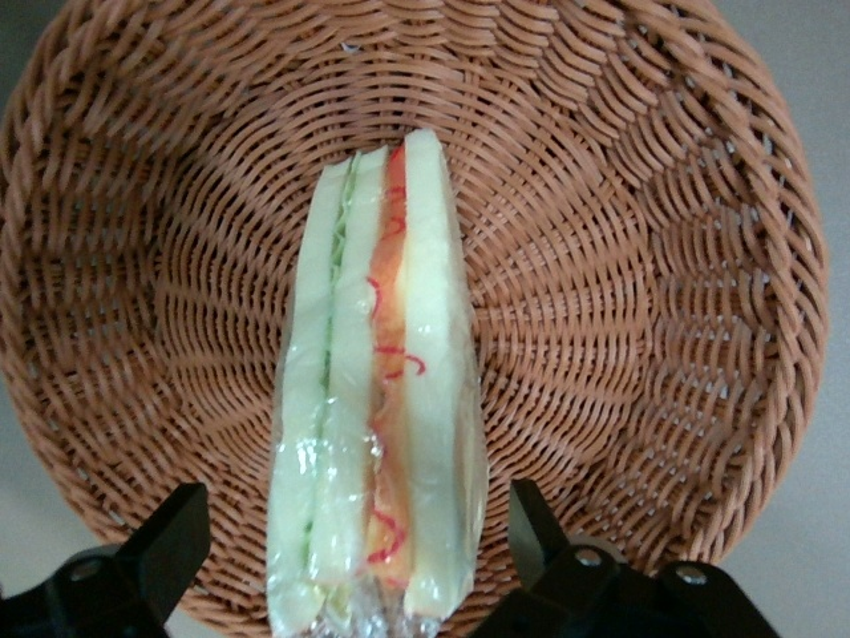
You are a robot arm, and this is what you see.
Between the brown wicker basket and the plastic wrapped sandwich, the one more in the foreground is the plastic wrapped sandwich.
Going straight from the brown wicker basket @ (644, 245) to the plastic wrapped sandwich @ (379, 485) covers 141 millimetres.
